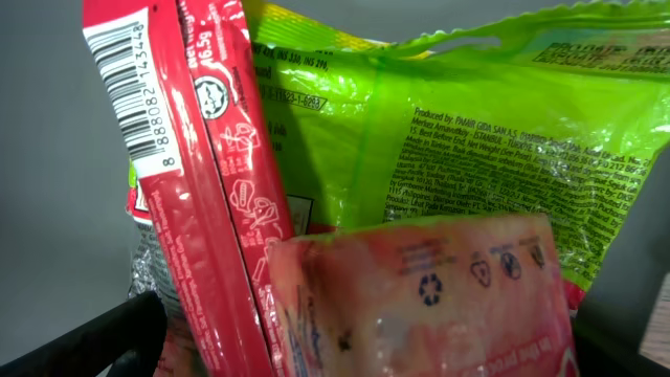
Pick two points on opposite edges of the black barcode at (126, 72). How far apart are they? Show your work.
Physical size ≈ 3.0 cm
Opposite edges: (112, 29), (152, 154)
Apparent size = √((152 - 112)² + (154 - 29)²) = 131 px
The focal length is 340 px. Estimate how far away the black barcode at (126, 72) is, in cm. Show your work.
Depth = focal length × physical size / apparent size = 340 × 3.0 / 131 = 7.8 cm
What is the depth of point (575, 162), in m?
0.090
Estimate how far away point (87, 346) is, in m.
0.067
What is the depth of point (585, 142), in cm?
9.0
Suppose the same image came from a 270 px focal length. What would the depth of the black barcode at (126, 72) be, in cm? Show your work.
Depth = focal length × physical size / apparent size = 270 × 3.0 / 131 = 6.2 cm
